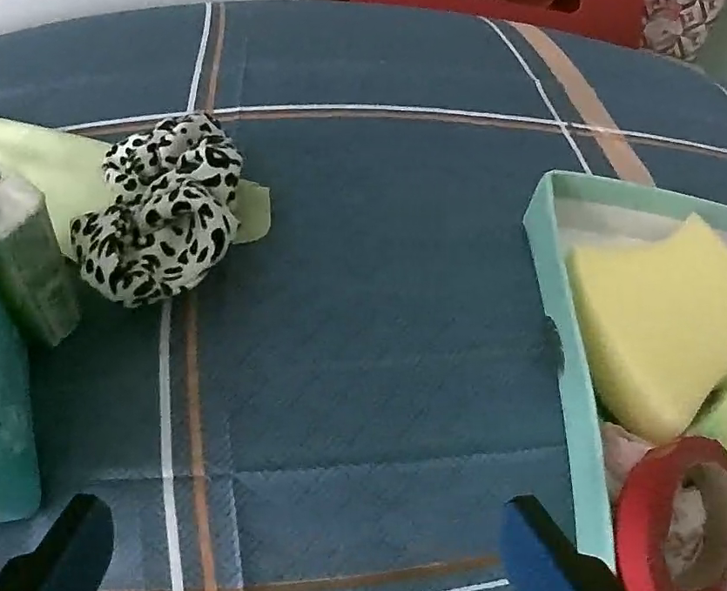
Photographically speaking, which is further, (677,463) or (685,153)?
(685,153)

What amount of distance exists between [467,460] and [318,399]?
5.2 centimetres

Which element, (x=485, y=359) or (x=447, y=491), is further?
(x=485, y=359)

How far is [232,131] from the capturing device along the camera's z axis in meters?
0.238

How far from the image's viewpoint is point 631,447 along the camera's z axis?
144mm

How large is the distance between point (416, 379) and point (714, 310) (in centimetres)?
12.1

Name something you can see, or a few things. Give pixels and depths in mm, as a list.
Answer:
- black-and-white leopard scrunchie (158, 223): 158 mm

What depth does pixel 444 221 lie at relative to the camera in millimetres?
221

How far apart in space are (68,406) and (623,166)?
291 millimetres

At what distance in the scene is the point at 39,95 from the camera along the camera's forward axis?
0.803 feet

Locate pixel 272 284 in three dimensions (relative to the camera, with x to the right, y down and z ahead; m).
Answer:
(-0.033, -0.004, 0.191)

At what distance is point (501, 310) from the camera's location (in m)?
0.199

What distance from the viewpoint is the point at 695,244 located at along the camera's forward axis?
0.634 feet

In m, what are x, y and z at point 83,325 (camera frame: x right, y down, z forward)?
(-0.099, 0.009, 0.171)

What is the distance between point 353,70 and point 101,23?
0.181m

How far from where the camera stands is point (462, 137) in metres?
0.258

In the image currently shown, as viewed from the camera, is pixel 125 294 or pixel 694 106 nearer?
pixel 125 294

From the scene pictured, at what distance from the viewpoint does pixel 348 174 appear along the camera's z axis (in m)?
0.230
